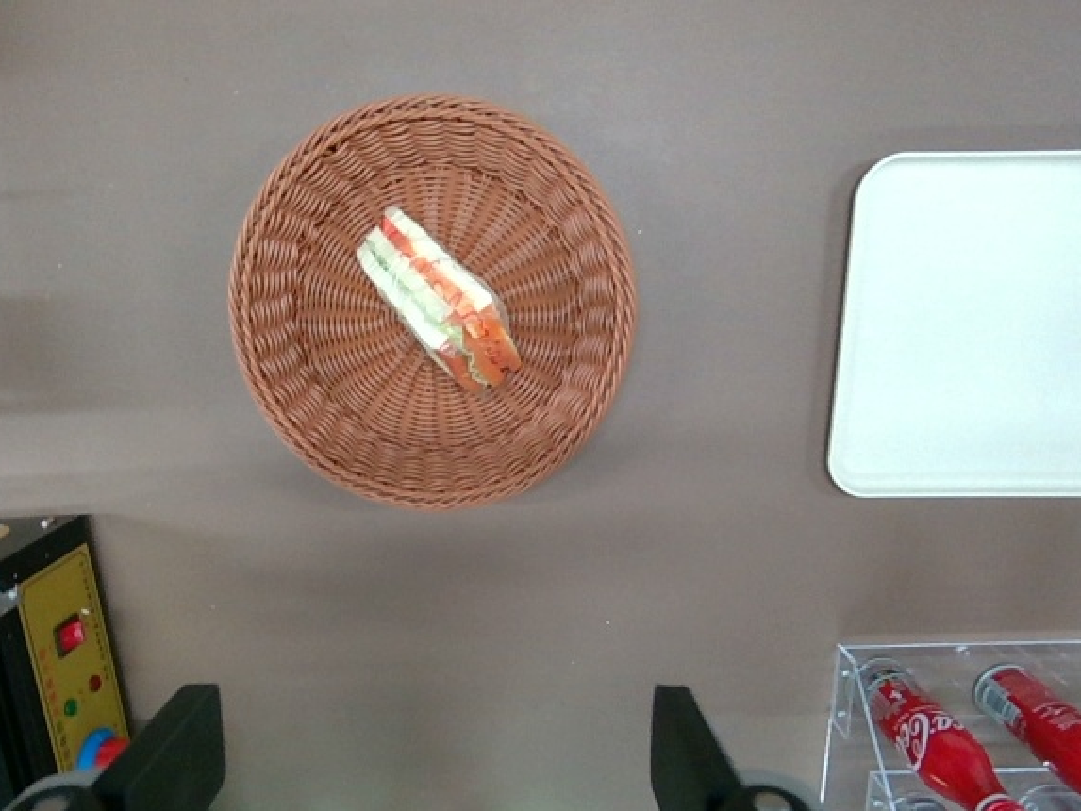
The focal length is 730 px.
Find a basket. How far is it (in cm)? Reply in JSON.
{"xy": [297, 378], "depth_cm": 57.0}
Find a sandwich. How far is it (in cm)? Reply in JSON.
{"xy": [436, 302], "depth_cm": 46.4}
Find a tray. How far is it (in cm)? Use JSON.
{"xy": [976, 321], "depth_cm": 57.0}
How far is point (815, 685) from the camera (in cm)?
65.4
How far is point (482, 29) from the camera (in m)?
0.530
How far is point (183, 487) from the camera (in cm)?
62.2
